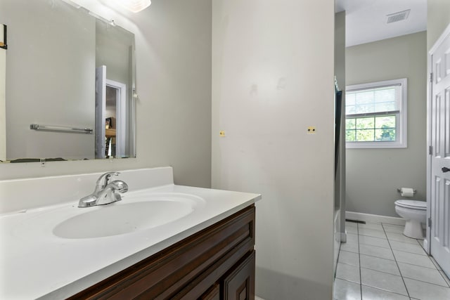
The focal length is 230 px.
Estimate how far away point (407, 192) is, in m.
3.012
